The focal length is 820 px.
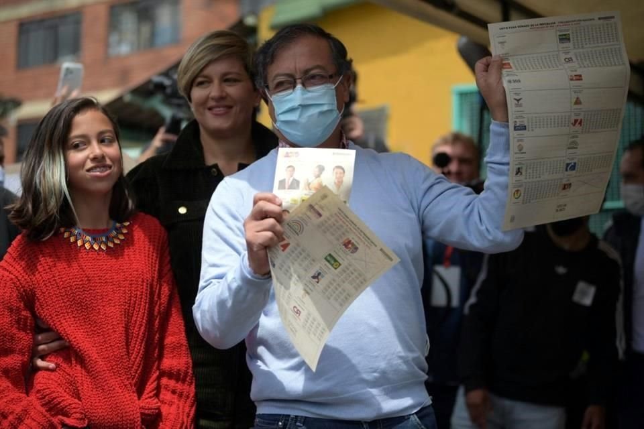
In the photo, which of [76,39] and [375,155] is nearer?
[375,155]

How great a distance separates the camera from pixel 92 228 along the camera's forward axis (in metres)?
2.48

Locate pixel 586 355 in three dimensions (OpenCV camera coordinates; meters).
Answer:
(1.35, 0.72, 4.17)

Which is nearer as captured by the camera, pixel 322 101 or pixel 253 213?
pixel 253 213

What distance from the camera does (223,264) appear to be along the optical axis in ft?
6.96

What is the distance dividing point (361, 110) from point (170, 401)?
264 inches

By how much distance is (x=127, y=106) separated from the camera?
997 centimetres

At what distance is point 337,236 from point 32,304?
99 cm

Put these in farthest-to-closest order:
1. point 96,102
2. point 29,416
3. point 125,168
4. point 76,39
point 76,39 → point 125,168 → point 96,102 → point 29,416

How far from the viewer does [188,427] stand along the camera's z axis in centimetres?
239

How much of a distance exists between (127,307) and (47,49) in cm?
1751

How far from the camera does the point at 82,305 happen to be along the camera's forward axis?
7.62ft

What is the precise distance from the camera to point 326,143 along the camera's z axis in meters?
2.34

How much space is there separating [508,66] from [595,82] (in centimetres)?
22

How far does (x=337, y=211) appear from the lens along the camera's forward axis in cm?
186

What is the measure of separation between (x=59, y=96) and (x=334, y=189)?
7.20 ft

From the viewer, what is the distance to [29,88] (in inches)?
711

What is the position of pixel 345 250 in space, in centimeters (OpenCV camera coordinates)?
(5, 8, 187)

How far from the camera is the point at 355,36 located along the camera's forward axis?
9031 mm

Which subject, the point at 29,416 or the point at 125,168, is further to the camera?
the point at 125,168

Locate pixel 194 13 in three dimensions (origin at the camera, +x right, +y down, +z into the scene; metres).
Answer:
(-2.49, -3.95, 16.06)

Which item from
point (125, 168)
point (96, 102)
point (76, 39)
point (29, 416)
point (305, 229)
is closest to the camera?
point (305, 229)

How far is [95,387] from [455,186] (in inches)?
44.8
